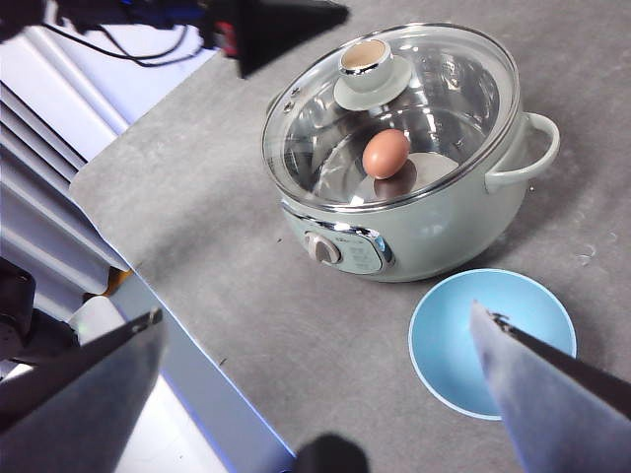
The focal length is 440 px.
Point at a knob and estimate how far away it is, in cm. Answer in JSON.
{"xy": [320, 248], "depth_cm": 40.1}
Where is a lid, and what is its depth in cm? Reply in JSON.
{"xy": [455, 105], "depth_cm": 46.2}
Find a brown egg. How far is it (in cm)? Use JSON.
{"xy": [386, 150], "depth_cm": 44.9}
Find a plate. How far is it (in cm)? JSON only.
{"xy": [444, 354], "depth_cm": 38.0}
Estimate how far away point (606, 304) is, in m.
0.378
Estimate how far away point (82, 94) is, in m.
1.356
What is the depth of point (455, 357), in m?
0.381
